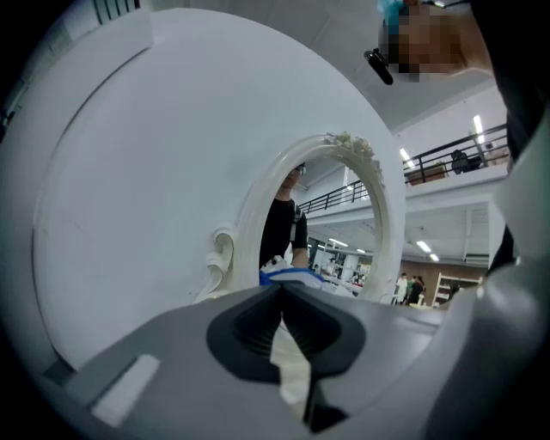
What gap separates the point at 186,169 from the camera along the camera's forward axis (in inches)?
9.08

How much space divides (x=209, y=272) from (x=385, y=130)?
1.166m

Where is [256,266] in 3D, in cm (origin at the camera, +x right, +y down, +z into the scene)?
(-4.6, 9.2, 24.2)

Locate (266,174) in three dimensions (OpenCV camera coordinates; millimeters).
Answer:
(-28, -94, 262)

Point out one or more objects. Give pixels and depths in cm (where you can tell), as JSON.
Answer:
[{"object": "mirror", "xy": [331, 224]}, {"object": "cloth", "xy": [291, 276], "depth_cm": 25.4}]

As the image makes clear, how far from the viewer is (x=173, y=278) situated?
0.211m

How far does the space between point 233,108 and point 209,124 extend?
0.082 m

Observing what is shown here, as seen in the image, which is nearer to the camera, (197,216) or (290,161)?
(197,216)

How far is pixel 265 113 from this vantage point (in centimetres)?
29.7

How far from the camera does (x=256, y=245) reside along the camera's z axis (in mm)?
245

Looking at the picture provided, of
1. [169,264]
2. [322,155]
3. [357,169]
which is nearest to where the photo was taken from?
[169,264]

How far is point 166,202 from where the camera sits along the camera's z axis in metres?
0.215

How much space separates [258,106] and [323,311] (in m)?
0.443

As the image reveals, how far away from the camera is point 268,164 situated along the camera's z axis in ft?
0.902

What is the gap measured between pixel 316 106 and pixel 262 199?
1.388 ft

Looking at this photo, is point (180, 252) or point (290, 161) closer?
point (180, 252)

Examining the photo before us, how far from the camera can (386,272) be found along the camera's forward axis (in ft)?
1.254

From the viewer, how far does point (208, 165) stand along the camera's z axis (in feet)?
0.807
